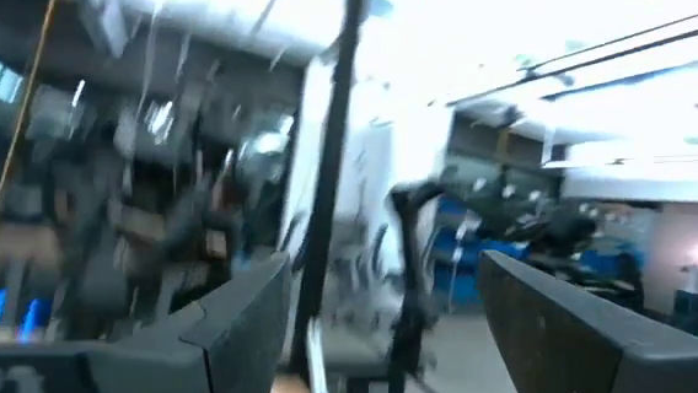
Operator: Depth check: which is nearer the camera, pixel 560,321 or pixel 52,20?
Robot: Pixel 560,321
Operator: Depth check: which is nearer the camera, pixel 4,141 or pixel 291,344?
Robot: Pixel 291,344
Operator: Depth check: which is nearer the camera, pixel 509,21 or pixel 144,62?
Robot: Pixel 509,21
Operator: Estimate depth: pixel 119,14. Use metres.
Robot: About 3.98 metres
